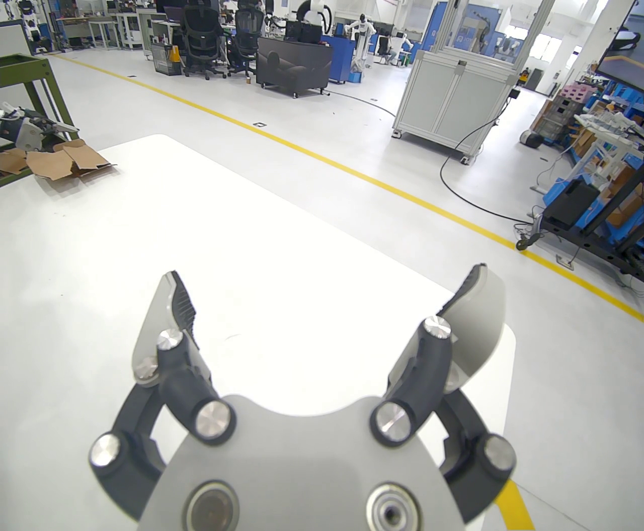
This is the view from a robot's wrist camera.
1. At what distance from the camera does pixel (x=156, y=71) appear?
It's roughly 3.47 m from the lens.
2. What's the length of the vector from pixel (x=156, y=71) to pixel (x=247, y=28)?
I'd say 1.56 m.
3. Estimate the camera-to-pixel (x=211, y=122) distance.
The camera is 2.34 m from pixel (x=211, y=122).
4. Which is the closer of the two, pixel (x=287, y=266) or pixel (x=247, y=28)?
Pixel (x=287, y=266).
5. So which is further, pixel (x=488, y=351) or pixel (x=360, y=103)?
Pixel (x=360, y=103), it's more distant.
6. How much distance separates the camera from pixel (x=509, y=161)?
2.85 m.
